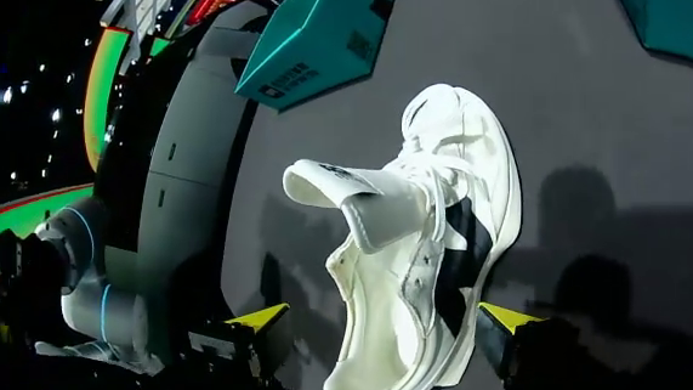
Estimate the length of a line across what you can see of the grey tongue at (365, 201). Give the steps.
Real span ≈ 6.4 cm
Endpoints: (309, 160), (409, 233)
Span in pixels = sqrt((409 - 309)^2 + (233 - 160)^2) = 124 px
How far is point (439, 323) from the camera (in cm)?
15.5
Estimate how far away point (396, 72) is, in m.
0.338
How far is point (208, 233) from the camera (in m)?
2.070
